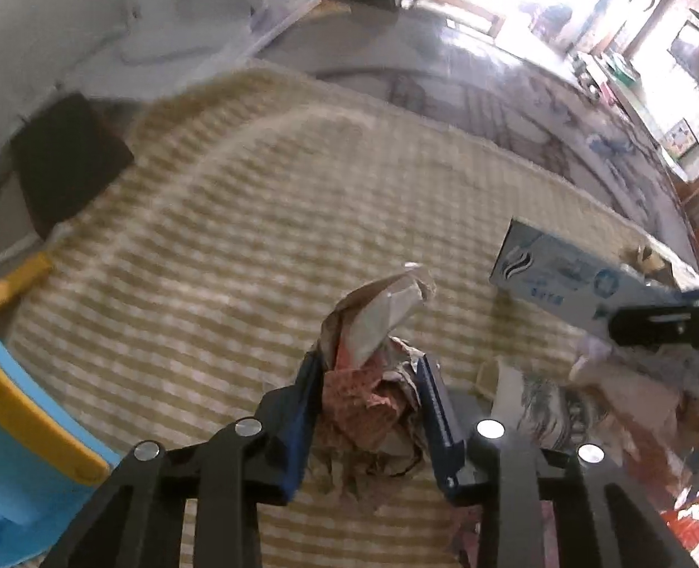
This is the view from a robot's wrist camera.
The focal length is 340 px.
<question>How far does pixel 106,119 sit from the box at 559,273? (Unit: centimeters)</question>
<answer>roughly 31.1 centimeters</answer>
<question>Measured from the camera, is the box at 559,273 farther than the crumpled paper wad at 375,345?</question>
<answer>yes</answer>
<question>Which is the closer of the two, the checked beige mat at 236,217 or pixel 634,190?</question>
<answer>the checked beige mat at 236,217</answer>
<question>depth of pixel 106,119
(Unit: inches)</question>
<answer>roughly 7.4 inches</answer>
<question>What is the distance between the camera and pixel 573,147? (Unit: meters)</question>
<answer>roughly 0.313 meters</answer>
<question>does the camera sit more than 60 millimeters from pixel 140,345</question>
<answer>yes</answer>
